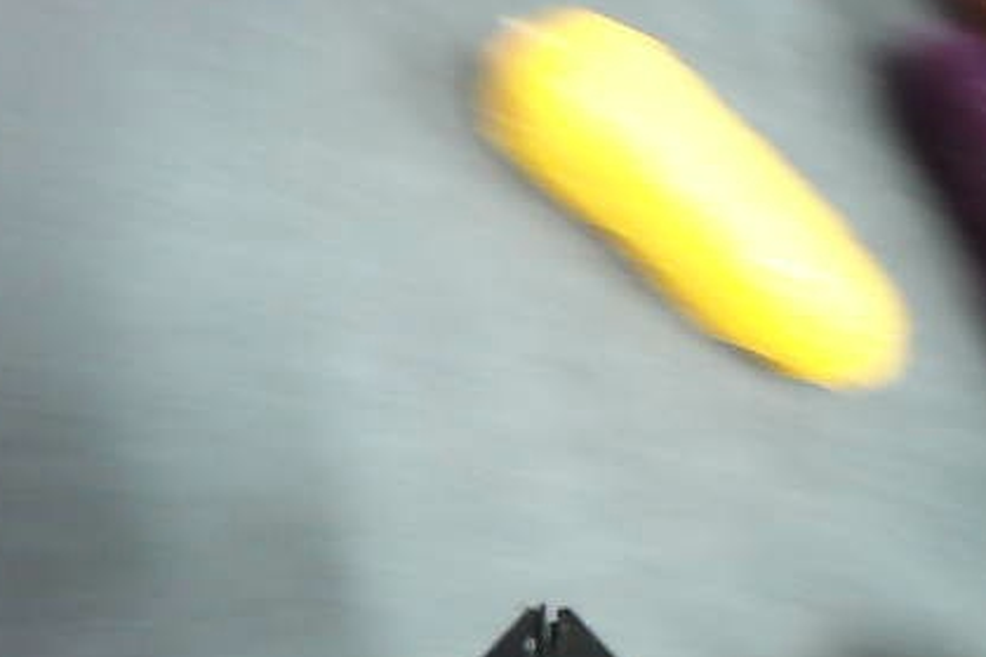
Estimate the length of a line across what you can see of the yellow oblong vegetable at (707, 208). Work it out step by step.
Real size ≈ 16.1 cm
Edge pixels: (505, 28), (895, 376)
Apparent size = √((895 - 505)² + (376 - 28)²) = 523 px
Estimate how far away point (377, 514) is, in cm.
24.4
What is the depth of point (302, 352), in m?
0.253
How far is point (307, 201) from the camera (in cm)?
27.1
